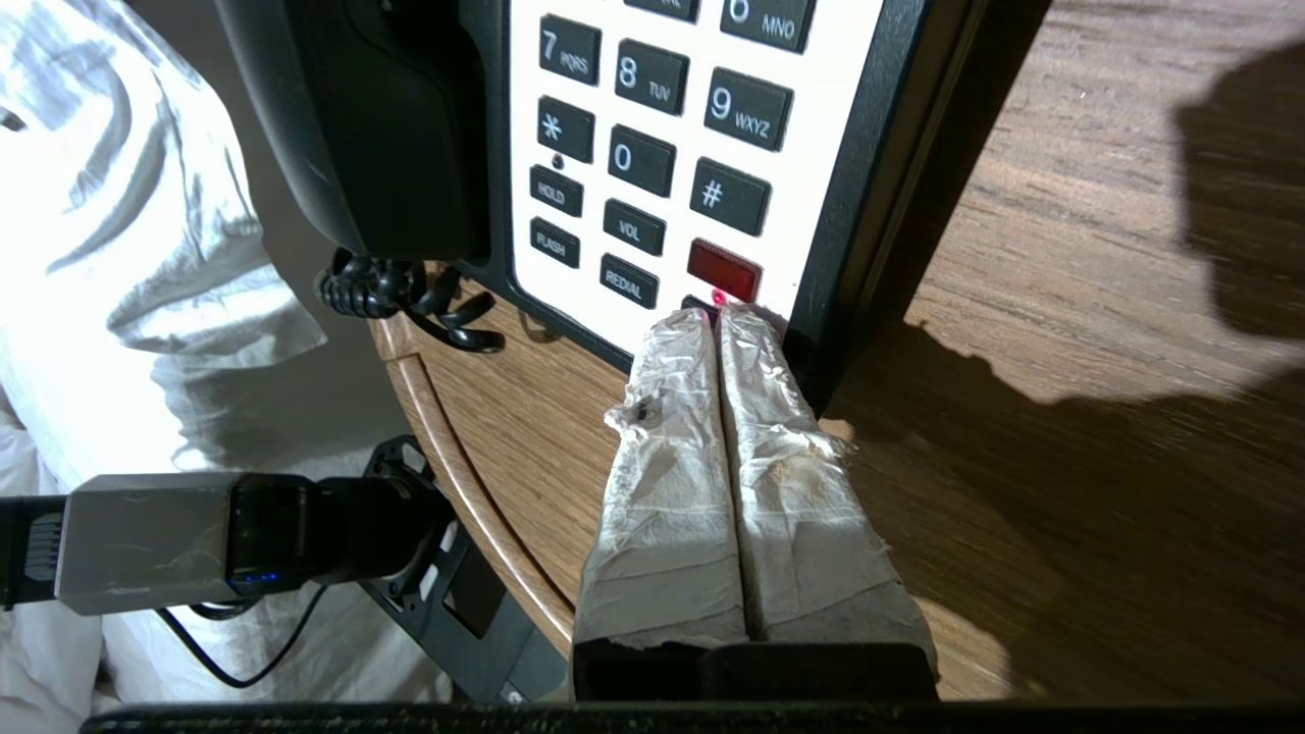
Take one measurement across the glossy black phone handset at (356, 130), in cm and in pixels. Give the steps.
True size ≈ 4.6 cm
Edges: (265, 130), (485, 130)
Size in pixels = 485 - 265 = 220 px
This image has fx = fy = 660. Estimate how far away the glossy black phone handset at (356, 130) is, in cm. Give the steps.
Distance = focal length · true size / size in pixels = 660 · 4.6 / 220 = 13.8 cm
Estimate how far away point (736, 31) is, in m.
0.104
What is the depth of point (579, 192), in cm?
14.2
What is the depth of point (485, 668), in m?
0.505
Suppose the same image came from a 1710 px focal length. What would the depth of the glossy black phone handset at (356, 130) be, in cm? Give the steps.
Distance = focal length · true size / size in pixels = 1710 · 4.6 / 220 = 35.8 cm
